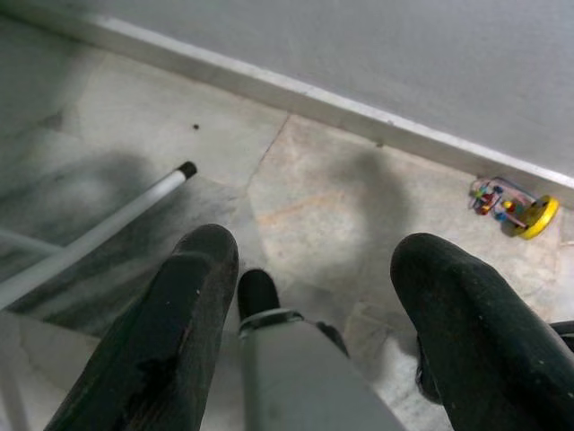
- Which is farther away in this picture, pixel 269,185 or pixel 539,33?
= pixel 269,185
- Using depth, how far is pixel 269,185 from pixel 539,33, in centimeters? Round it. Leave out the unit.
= 43
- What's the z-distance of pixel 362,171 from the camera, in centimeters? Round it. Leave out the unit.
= 67
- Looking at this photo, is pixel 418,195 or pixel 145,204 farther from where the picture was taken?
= pixel 418,195
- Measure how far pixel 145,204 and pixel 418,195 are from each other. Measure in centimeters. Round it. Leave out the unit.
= 47
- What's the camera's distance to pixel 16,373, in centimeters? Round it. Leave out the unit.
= 59
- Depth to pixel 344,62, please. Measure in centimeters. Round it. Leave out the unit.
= 50
